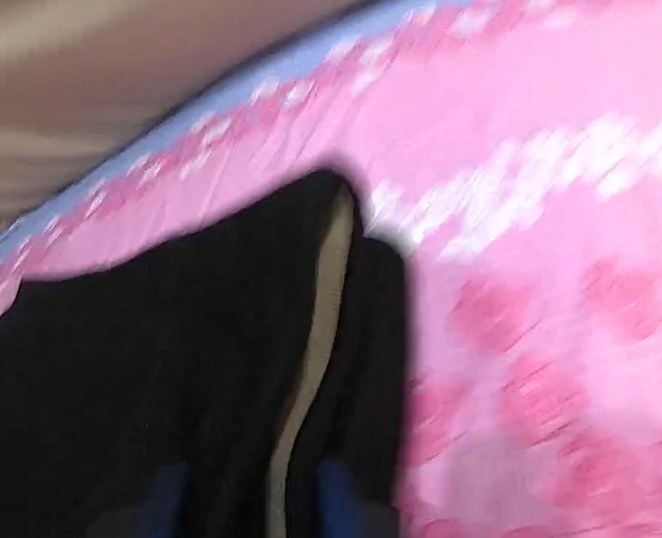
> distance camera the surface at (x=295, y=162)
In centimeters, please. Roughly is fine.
About 34 cm
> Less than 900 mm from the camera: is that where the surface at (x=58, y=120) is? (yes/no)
Yes
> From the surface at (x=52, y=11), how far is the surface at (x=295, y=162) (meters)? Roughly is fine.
About 0.35 m
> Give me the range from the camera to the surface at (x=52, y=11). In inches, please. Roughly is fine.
About 15 in
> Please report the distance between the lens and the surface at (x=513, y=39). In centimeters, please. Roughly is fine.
About 34 cm
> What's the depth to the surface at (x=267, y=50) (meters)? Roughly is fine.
About 0.54 m
